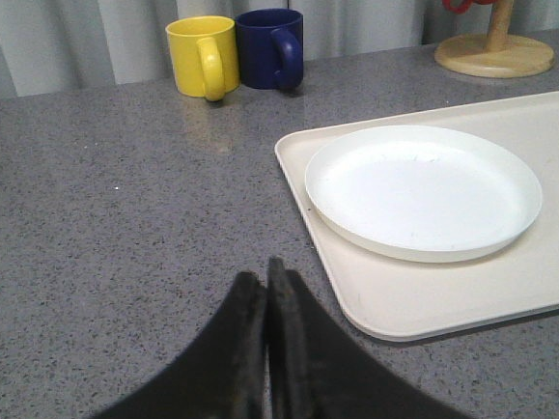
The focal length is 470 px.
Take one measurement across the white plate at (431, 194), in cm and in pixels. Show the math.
Physical size ≈ 18.2 cm
Opposite edges: (308, 194), (541, 194)
Size in pixels = 541 - 308 = 233 px
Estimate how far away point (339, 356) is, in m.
0.08
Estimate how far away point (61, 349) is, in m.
0.30
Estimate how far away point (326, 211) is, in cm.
39.6
